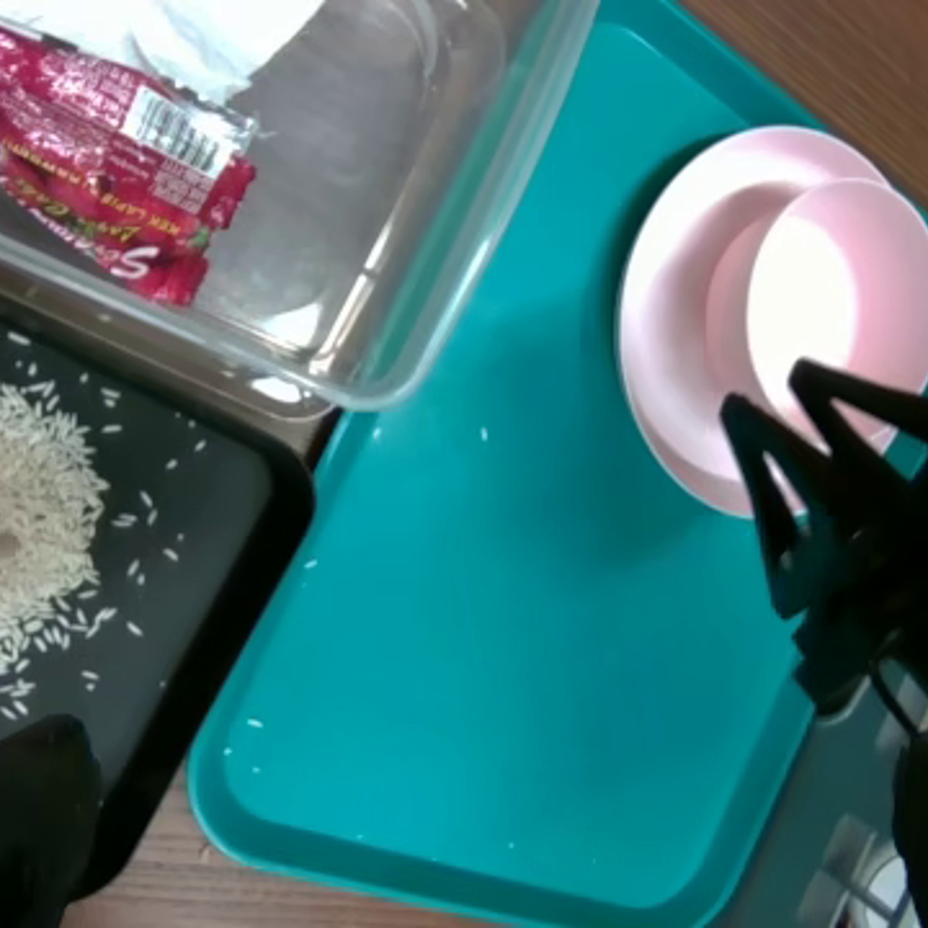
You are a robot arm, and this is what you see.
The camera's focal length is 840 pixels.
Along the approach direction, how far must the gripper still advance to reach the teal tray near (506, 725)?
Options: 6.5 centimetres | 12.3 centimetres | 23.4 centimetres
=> 23.4 centimetres
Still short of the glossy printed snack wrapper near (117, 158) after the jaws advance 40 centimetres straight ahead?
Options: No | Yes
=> No
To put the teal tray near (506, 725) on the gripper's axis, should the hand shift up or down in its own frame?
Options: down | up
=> down
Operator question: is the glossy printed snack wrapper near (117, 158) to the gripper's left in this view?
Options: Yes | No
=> Yes
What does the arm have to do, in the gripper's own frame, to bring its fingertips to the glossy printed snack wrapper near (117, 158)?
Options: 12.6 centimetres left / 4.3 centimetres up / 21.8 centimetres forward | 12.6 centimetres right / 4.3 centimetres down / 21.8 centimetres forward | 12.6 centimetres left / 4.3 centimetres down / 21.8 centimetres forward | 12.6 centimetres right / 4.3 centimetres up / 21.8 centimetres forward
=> 12.6 centimetres left / 4.3 centimetres up / 21.8 centimetres forward
